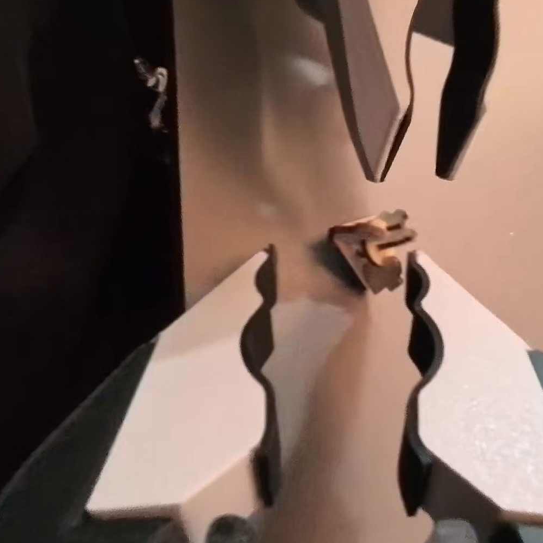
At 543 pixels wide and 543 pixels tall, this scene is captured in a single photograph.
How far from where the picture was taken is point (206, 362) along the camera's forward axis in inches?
3.56

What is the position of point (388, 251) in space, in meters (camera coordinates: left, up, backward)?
(-0.043, 0.007, -0.150)

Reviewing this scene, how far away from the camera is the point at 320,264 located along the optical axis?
0.164 meters

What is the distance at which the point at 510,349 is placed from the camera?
3.28 inches

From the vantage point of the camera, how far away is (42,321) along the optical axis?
5.43 inches

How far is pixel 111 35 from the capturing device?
0.154 metres

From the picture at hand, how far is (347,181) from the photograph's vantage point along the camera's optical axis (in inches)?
6.80

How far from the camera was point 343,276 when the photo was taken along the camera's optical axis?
0.544 feet

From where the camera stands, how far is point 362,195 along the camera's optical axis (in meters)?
0.174

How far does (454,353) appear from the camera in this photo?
84 millimetres

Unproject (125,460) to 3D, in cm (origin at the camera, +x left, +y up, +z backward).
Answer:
(2.2, -3.0, -7.3)
